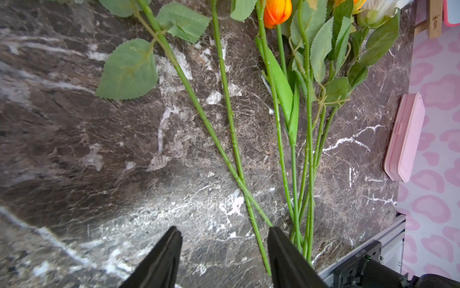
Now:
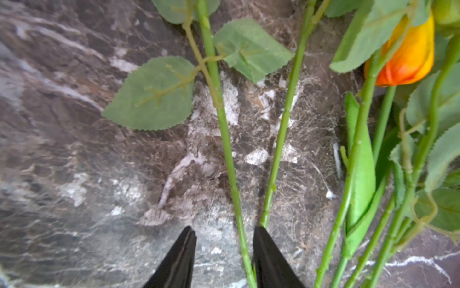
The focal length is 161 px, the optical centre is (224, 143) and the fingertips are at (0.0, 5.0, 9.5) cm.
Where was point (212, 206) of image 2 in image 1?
[197, 142]
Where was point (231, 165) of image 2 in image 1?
[198, 108]
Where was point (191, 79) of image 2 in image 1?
[151, 52]
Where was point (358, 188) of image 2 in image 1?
[282, 95]
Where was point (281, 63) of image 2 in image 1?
[205, 25]
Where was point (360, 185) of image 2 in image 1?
[282, 93]
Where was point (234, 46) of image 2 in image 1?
[171, 22]
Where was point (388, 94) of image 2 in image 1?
[277, 30]
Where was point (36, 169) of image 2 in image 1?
[59, 151]
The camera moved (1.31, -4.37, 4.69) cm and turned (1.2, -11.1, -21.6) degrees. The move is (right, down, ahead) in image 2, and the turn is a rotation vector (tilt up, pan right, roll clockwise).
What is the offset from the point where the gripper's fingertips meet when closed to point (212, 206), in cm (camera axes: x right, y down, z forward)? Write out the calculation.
In image 1: (197, 142)
Lens distortion: small
With the camera's turn undone = (197, 142) rotated by (-1.2, 11.1, 21.6) degrees = (229, 141)
Shift in y = 141 - 206 = -65 px
Pixels from centre = 141 - 143 = -2 px
Depth = (focal length · move down - pixels from centre · move ahead) / shift = (161 · (-4.37) - (-2) · 4.69) / (-65) = (-703.57 - (-9.38)) / (-65) = -694.19 / (-65) = 10.7 cm
Right of the camera ≈ -0.8 cm
Down from the camera ≈ 3.9 cm
Offset = (right, down, depth) - fingertips = (-0.8, 3.9, 10.7) - (0.0, 5.0, 9.5) = (-0.8, -1.1, 1.2) cm
Between the fingers? no
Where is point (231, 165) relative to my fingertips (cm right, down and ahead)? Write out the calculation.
In image 1: (198, 108)
Lens distortion: small
With the camera's turn undone = (198, 108) rotated by (-1.2, 11.1, 21.6) degrees = (243, 110)
Shift in y = 110 - 165 = -55 px
Pixels from centre = 110 - 143 = -33 px
Depth = (focal length · move down - pixels from centre · move ahead) / shift = (161 · (-4.37) - (-33) · 4.69) / (-55) = (-703.57 - (-154.77)) / (-55) = -548.8 / (-55) = 10.0 cm
Right of the camera = (x - centre x) · depth / focal length = (231 - 224) · 10.0 / 161 = 0.4 cm
Down from the camera = (y - centre y) · depth / focal length = (165 - 143) · 10.0 / 161 = 1.4 cm
Offset = (right, down, depth) - fingertips = (0.4, 1.4, 10.0) - (0.0, 5.0, 9.5) = (0.4, -3.6, 0.5) cm
Between the fingers? no
